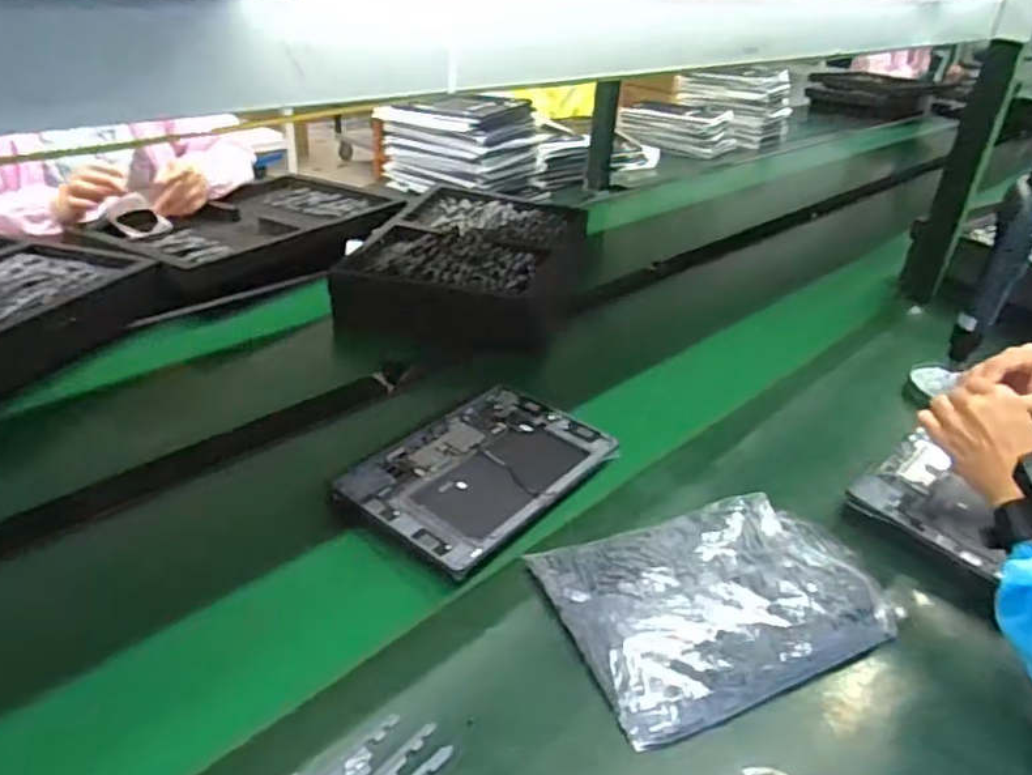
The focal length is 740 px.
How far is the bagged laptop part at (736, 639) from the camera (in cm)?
63.5
